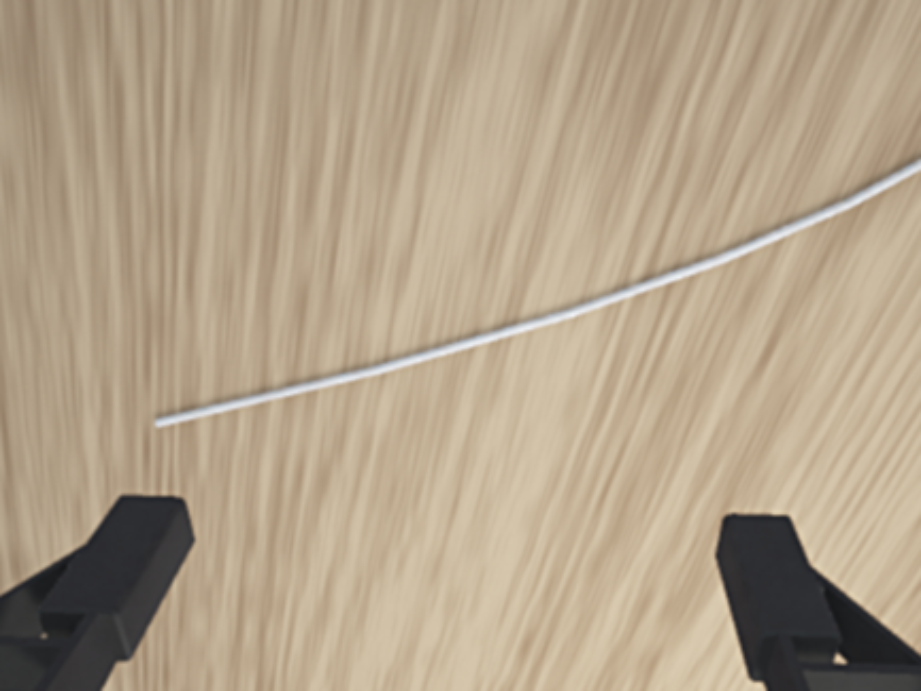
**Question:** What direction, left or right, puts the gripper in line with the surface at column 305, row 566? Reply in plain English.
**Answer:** The surface at column 305, row 566 is positioned to the gripper's left.

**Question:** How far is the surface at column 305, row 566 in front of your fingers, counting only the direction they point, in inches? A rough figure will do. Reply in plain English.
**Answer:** The forward offset of the surface at column 305, row 566 from the gripper's fingertips along the gripper's axis is 9 inches.

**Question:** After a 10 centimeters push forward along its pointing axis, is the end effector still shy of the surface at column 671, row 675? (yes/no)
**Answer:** Yes.

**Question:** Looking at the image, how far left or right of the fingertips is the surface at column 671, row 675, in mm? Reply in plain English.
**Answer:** The TCP must translate sideways to align with the surface at column 671, row 675, by 100 millimeters to the right.

